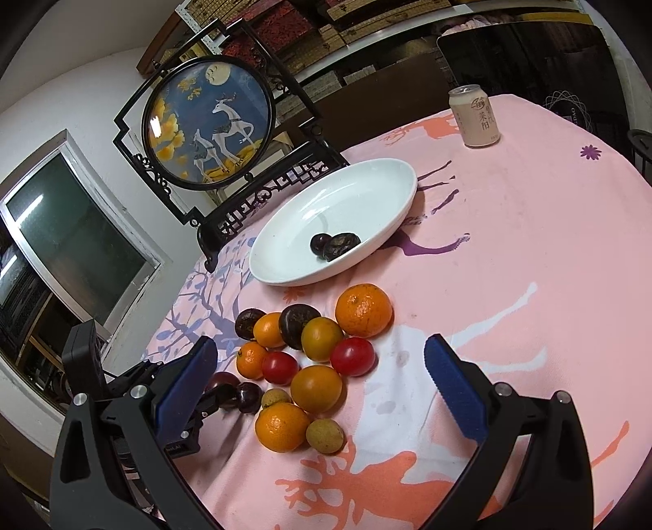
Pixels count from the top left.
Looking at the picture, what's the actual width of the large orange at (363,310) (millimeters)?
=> 43 millimeters.
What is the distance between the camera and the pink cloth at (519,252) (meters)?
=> 0.158 meters.
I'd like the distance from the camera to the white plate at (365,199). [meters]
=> 0.350 meters.
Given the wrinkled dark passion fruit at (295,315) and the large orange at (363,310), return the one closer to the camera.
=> The large orange.
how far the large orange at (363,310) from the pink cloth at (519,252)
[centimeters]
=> 14.0 centimeters.
